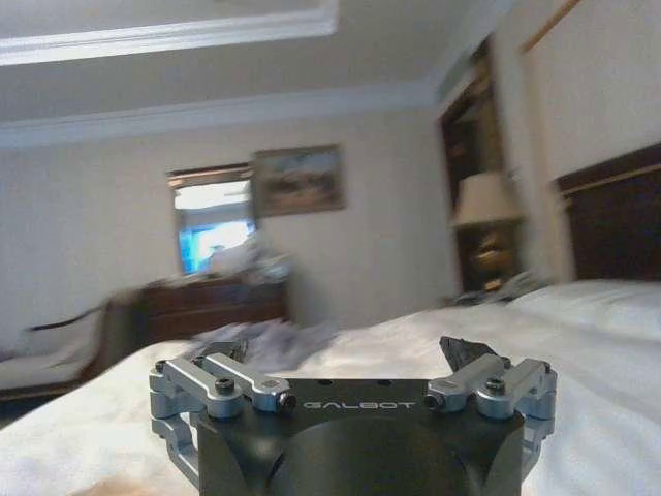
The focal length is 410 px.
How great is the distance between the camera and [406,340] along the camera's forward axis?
4.341 ft

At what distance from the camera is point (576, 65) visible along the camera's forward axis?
1.897 m

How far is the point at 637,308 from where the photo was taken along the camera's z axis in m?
1.193

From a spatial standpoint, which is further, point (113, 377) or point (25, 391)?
point (25, 391)

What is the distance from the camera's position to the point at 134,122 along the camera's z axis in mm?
3744

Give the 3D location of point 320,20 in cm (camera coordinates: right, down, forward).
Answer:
(-2.9, -161.6, 280.6)

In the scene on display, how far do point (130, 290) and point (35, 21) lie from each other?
1889 millimetres

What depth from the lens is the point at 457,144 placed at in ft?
12.091

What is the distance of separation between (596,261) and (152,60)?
10.056 ft

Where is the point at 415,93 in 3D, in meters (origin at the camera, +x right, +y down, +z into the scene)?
(0.870, -1.510, 3.856)

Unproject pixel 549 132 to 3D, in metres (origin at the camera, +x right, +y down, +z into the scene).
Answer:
(1.212, -0.637, 2.155)

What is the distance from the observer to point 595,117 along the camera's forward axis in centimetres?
181.8

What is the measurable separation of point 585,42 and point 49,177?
4193mm

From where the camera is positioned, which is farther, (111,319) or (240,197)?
(240,197)

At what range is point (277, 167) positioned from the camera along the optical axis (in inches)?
149.03

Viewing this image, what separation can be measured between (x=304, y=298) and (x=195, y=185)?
56.78 inches

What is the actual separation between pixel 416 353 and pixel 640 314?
675 mm

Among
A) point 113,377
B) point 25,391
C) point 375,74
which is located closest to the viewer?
point 113,377

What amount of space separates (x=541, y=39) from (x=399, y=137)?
5.786 feet

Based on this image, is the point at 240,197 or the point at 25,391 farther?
the point at 240,197

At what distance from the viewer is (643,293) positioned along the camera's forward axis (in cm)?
137.7

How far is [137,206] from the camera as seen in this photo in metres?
3.724

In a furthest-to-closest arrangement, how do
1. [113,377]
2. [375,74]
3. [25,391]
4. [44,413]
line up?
[375,74] > [25,391] > [113,377] > [44,413]
